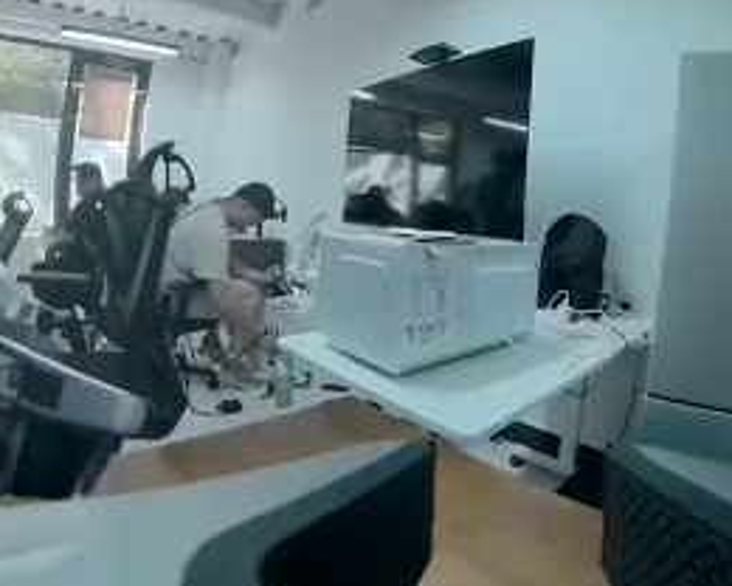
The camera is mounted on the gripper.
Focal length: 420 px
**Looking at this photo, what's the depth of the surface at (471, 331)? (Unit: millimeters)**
858

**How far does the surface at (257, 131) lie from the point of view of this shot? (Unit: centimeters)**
385

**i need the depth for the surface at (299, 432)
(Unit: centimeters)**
65

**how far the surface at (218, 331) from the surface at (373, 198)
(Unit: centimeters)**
118

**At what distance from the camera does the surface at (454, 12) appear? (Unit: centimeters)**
189

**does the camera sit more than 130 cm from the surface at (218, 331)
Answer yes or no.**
yes

